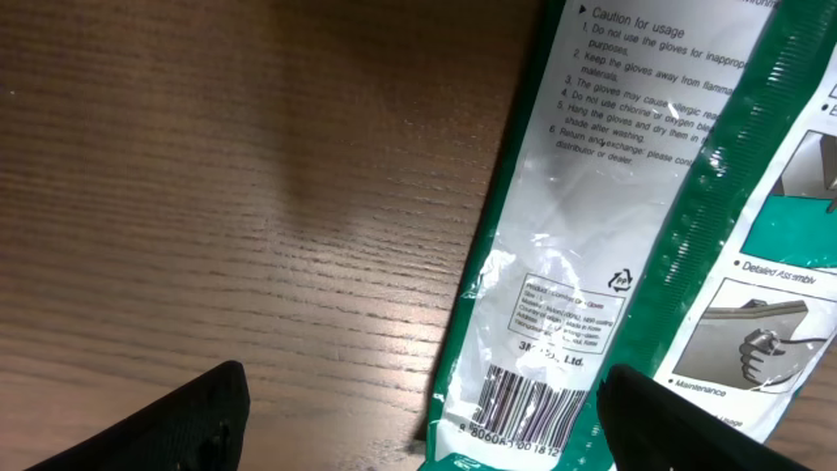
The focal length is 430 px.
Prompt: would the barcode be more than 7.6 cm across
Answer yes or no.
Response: No.

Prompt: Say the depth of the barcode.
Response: 15.8 cm.

